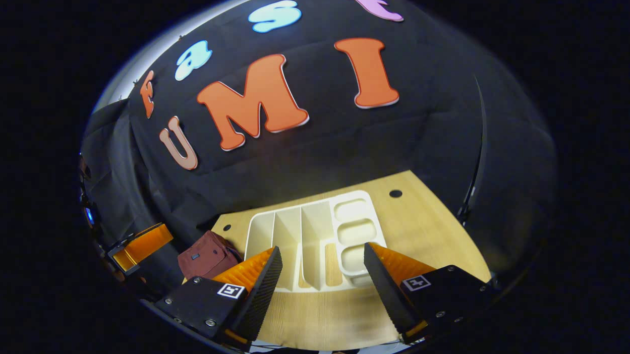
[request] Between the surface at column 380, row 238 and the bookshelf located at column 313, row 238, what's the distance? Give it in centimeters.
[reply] approx. 22.9 cm
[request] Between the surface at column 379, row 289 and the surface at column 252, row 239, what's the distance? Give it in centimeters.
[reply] approx. 43.2 cm
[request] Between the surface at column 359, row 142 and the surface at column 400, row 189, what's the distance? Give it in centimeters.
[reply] approx. 27.6 cm
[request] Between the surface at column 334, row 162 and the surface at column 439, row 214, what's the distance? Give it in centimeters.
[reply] approx. 45.6 cm
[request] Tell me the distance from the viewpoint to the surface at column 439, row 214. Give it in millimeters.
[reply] approx. 417 mm
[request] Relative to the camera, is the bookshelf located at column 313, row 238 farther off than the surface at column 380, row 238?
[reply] yes
